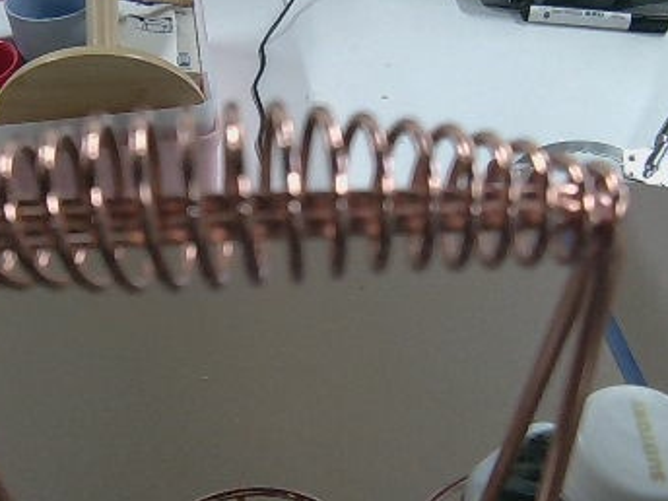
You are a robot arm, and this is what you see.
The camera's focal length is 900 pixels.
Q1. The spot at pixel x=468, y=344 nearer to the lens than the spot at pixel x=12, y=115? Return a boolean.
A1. true

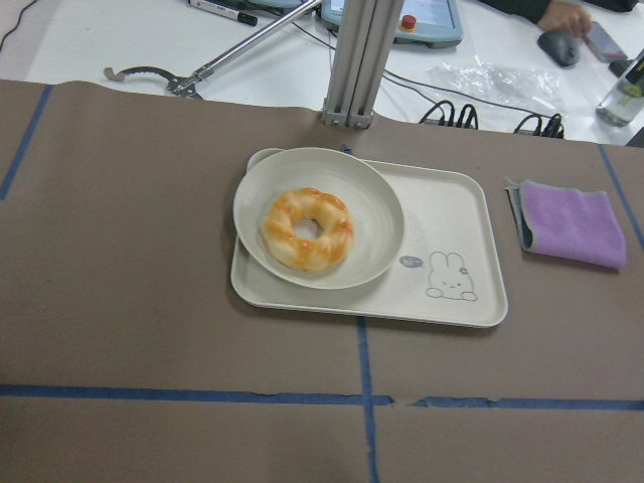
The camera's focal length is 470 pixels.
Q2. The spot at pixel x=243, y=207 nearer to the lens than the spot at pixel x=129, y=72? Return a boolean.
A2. true

